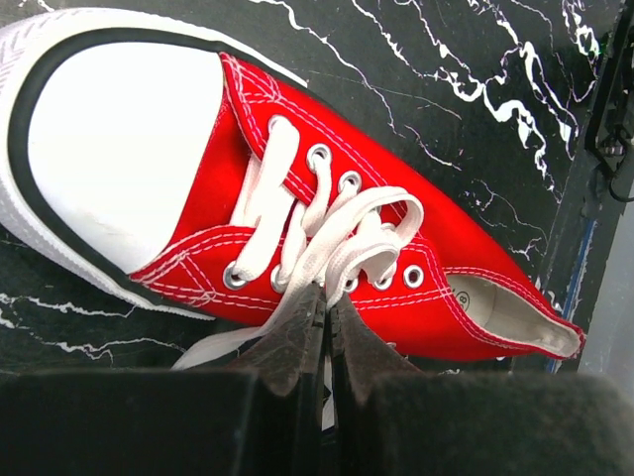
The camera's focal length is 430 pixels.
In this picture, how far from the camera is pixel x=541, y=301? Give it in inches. I'd say 7.8 in.
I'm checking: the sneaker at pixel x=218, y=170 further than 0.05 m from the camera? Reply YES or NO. YES.
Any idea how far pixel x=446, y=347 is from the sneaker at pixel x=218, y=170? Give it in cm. Estimated: 12.6 cm.
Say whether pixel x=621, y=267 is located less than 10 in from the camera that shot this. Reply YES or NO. NO.
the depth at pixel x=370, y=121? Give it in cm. About 20.9 cm.
